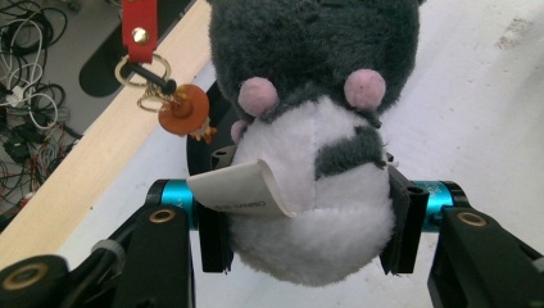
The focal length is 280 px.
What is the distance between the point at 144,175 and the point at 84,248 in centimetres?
10.4

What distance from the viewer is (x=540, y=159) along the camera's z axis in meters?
0.295

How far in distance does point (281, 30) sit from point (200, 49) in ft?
1.123

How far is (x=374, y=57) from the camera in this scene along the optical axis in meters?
0.074

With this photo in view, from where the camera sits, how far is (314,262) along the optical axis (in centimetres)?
7.3

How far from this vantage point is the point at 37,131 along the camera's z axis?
105.7 centimetres

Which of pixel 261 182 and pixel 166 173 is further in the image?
pixel 166 173

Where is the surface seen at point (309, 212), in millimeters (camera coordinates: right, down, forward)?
(10, 15, 71)

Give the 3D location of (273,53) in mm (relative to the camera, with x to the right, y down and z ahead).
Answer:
(0, -27, 73)

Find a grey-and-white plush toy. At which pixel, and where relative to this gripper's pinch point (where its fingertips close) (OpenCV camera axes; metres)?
(312,135), offset (0.001, -0.012, -0.042)

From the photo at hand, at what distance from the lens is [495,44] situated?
1.077 feet

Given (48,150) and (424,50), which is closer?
(424,50)

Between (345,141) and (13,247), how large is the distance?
445 millimetres

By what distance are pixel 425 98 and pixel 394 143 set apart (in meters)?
0.067

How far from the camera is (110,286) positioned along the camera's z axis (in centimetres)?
6.0

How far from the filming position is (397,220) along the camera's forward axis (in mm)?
80

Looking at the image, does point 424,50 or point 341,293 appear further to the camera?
point 424,50

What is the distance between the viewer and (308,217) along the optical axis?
0.233 ft
